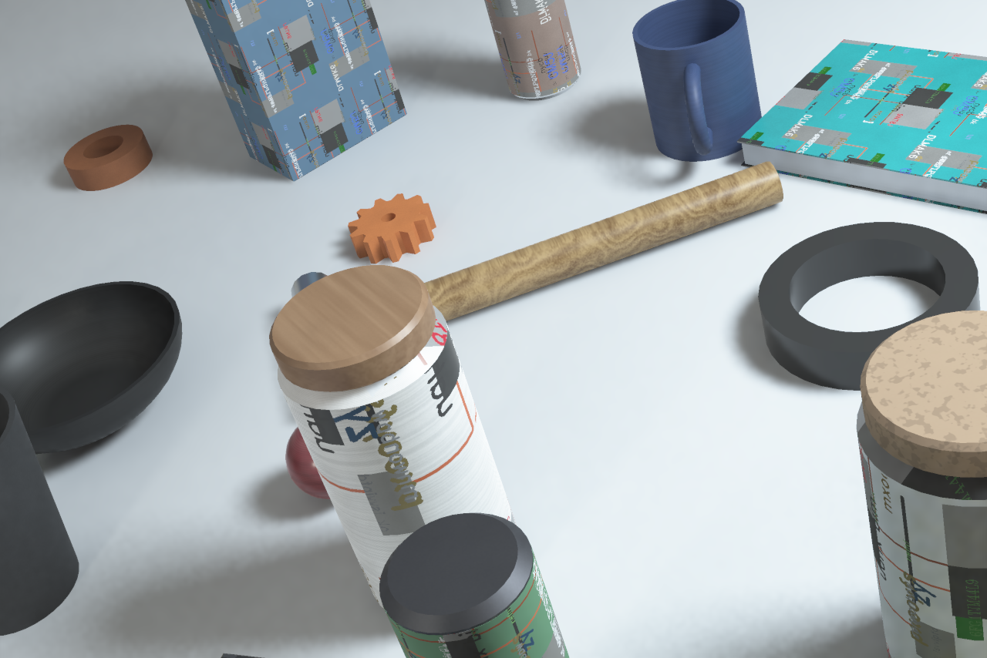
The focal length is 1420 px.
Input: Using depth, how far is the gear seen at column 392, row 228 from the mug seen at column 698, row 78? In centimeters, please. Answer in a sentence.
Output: The distance from the gear seen at column 392, row 228 to the mug seen at column 698, row 78 is 20.7 cm.
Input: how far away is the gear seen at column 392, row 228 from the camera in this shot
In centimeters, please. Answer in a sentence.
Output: From where the picture was taken, the gear seen at column 392, row 228 is about 87.9 cm away.
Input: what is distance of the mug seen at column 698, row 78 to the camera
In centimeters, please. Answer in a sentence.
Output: Looking through the camera, the mug seen at column 698, row 78 is about 82.6 cm away.
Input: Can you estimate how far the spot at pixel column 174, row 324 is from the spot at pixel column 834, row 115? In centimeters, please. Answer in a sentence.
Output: The real-world distance between the spot at pixel column 834, row 115 and the spot at pixel column 174, row 324 is approximately 40.8 cm.
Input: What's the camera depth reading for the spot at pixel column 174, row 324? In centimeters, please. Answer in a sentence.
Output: The estimated depth of the spot at pixel column 174, row 324 from the camera is 81.1 cm.
